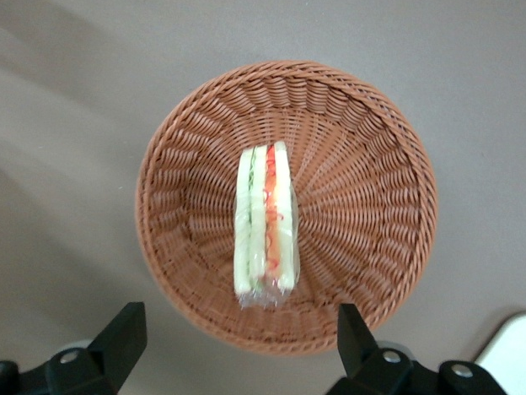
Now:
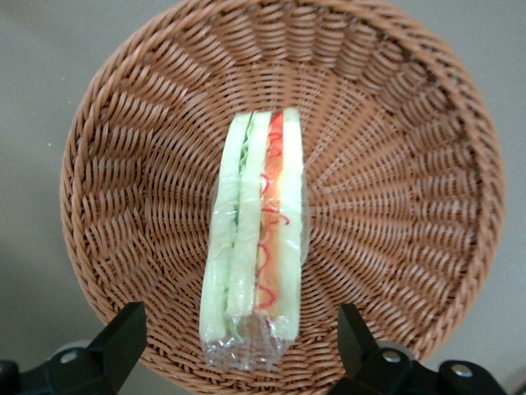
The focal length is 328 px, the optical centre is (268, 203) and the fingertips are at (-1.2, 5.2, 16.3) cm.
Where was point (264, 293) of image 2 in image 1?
[271, 262]
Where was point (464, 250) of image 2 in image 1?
[415, 223]
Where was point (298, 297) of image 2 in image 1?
[292, 263]
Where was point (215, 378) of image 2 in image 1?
[254, 336]
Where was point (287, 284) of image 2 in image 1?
[284, 255]
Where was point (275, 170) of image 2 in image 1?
[271, 186]
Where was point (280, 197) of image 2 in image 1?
[276, 203]
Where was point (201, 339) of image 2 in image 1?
[237, 295]
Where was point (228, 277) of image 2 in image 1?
[248, 255]
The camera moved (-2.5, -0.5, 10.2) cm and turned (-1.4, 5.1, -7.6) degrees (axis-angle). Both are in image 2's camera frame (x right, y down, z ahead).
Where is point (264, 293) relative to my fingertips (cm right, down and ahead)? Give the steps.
In image 1: (271, 262)
Lens distortion: small
Corrected for the turn = (271, 262) rotated by (1.4, -5.1, 7.6) degrees = (235, 252)
Disparity in y = 252 - 293 = -41 px
Pixels from centre = 252 - 203 = 49 px
Depth = (focal length × move down - pixels from centre × move ahead) / disparity = (328 × (-0.5) - 49 × 10.2) / (-41) = (-164 - 499.8) / (-41) = -663.8 / (-41) = 16.2 cm
Right of the camera = (x - centre x) × depth / focal length = (264 - 268) × 16.2 / 328 = -0.2 cm
Down from the camera = (y - centre y) × depth / focal length = (293 - 203) × 16.2 / 328 = 4.4 cm
From the fingertips = (right, down, depth) - fingertips = (-0.2, 4.4, 16.2) - (-1.2, 5.2, 16.3) = (1.0, -0.8, -0.1) cm
Between the fingers? yes
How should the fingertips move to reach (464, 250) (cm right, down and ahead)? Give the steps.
In image 1: (415, 223)
Lens distortion: small
Corrected for the turn = (415, 223) rotated by (1.4, -5.1, 7.6) degrees = (378, 231)
Disparity in x = 378 - 464 = -86 px
Pixels from centre = 378 - 268 = 110 px
Depth = (focal length × move right - pixels from centre × move ahead) / disparity = (328 × (-2.5) - 110 × 10.2) / (-86) = (-820 - 1122) / (-86) = -1942 / (-86) = 22.6 cm
Right of the camera = (x - centre x) × depth / focal length = (464 - 268) × 22.6 / 328 = 13.5 cm
Down from the camera = (y - centre y) × depth / focal length = (250 - 203) × 22.6 / 328 = 3.2 cm
From the fingertips = (right, down, depth) - fingertips = (13.5, 3.2, 22.6) - (-1.2, 5.2, 16.3) = (14.7, -2.0, 6.3) cm
Between the fingers? no
